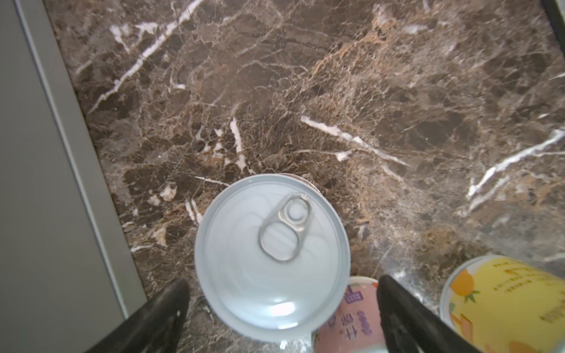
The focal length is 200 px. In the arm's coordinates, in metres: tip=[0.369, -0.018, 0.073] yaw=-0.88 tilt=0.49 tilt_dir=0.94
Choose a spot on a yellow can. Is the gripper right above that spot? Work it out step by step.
Yellow can: at (503, 299)
Going straight down, the gripper lands at: (281, 283)
Gap right in the image ≈ 0.123 m
Gap up in the image ≈ -0.015 m
Image right, in the arm's axes = (cos(yaw), sin(yaw)) = (cos(-0.88), sin(-0.88)) = (0.637, -0.771)
Image up, in the arm's axes = (-sin(yaw), cos(yaw)) = (0.771, 0.637)
Move = gap right × image right + gap up × image up = 0.123 × (0.637, -0.771) + (-0.015) × (0.771, 0.637) = (0.067, -0.104) m
Target = tip + move = (0.369, -0.018) + (0.067, -0.104) = (0.436, -0.122) m
Length of the move = √(0.067² + (-0.104)²) = 0.124 m
Lined up (within 0.02 m)? 0.124 ≥ 0.02, so no
